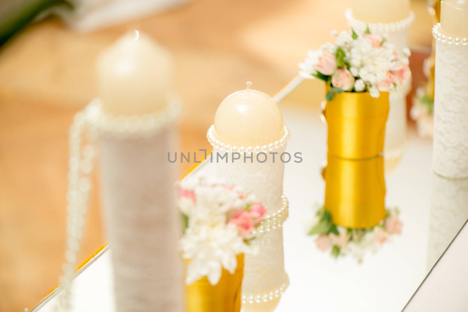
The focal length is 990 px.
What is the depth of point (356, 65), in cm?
99.5
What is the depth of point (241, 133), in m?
0.91
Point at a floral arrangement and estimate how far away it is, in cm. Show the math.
Location: (357, 65)
Opposite edges: (299, 64), (408, 67)
Apparent size = √((408 − 299)² + (67 − 64)²) = 109 px
Actual size ≈ 11.1 cm
Distance = focal length × actual size ÷ apparent size = 990 × 11.1 ÷ 109 = 100.8 cm
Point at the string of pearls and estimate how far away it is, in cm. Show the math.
Location: (247, 149)
Opposite edges: (208, 140), (286, 143)
Apparent size = √((286 − 208)² + (143 − 140)²) = 78 px
Actual size ≈ 7.2 cm
Distance = focal length × actual size ÷ apparent size = 990 × 7.2 ÷ 78 = 91.4 cm
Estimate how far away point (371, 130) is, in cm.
103.6
